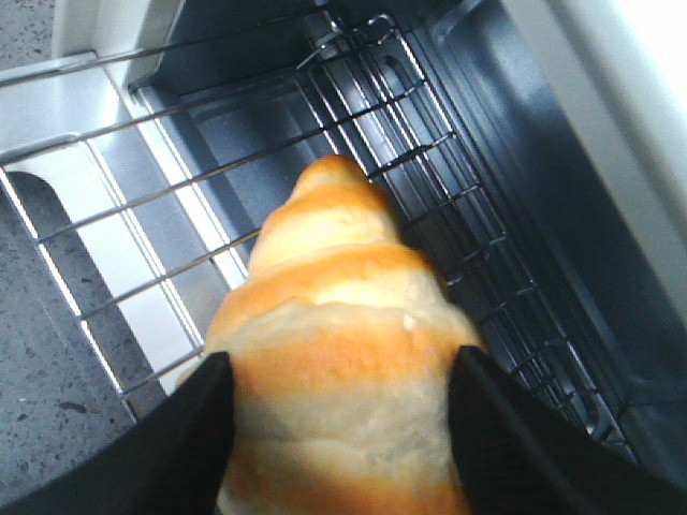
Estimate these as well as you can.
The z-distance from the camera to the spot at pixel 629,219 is 9 cm.
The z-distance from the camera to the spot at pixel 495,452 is 9 cm.
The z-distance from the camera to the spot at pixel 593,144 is 9 cm.
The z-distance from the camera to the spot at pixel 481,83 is 27 cm.
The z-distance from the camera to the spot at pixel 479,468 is 10 cm.
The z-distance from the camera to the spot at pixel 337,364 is 11 cm.
